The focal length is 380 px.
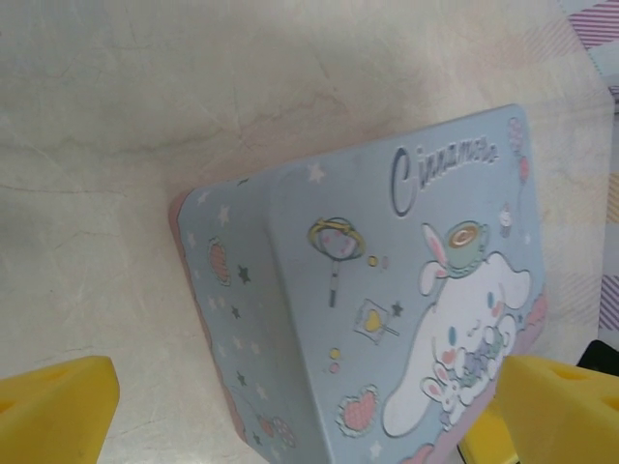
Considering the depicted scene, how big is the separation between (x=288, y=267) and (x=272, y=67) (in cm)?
12.5

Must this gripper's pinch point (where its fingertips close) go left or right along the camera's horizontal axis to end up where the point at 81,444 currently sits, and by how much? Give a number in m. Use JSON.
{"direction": "left", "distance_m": 0.048}

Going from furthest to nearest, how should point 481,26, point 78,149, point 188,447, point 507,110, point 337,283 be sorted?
point 481,26 → point 507,110 → point 188,447 → point 78,149 → point 337,283

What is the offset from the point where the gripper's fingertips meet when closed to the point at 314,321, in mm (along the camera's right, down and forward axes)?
(2, -11, 14)

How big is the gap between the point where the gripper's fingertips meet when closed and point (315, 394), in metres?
0.02

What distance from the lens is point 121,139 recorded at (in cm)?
14.3

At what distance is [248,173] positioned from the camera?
17.8 cm

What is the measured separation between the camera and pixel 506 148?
18.0cm

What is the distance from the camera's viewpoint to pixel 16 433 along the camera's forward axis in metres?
0.06

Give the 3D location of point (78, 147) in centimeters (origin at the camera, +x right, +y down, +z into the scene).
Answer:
(-8.0, -3.1, 13.4)

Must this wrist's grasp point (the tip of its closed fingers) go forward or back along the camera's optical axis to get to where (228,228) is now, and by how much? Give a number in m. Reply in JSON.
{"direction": "forward", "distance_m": 0.023}

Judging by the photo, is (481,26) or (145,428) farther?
(481,26)

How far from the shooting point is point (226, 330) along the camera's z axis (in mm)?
142

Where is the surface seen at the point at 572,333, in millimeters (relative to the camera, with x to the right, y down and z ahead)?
(345, 130, 484)

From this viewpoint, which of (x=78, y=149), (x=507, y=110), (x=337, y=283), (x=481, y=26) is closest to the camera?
(x=337, y=283)

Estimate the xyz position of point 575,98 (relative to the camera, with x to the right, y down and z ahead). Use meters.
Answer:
(0.352, -0.175, 0.485)

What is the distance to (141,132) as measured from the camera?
14.8cm

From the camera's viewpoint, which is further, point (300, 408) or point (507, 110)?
point (507, 110)

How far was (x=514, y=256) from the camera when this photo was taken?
187 millimetres

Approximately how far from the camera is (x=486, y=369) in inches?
6.70

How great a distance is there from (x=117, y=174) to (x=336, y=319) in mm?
98

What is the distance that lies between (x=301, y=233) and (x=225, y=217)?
0.03 metres

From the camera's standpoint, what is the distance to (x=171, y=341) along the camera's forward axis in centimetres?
15.6

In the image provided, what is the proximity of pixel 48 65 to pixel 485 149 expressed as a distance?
17.2cm

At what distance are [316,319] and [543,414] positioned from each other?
0.06 metres

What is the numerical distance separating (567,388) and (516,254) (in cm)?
13.1

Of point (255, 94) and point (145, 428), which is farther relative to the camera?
point (255, 94)
